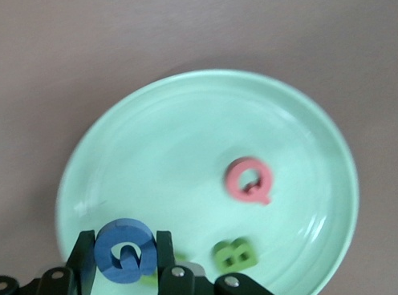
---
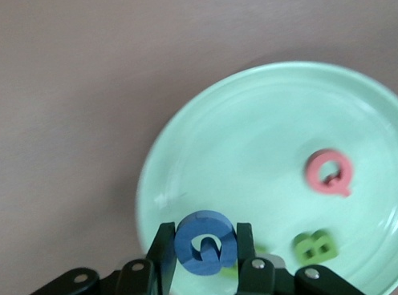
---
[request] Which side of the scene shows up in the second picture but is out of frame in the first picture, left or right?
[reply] Left
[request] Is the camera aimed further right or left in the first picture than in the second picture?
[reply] Right
